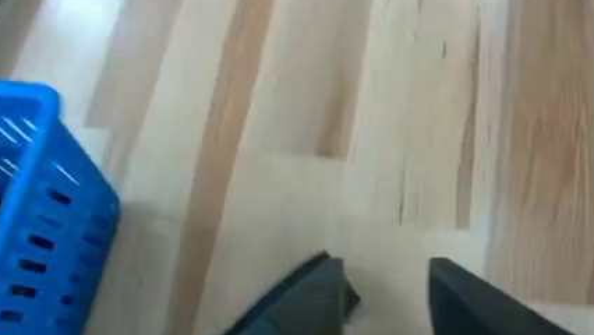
Can you see whether pixel x=354, y=18 or pixel x=6, y=204 is farther from the camera?
Pixel x=354, y=18
Can you see whether pixel x=573, y=218 or pixel x=63, y=53 is farther from the camera?
Pixel x=63, y=53
Guess how far pixel x=28, y=59 is from the lens. Round it.
9 inches
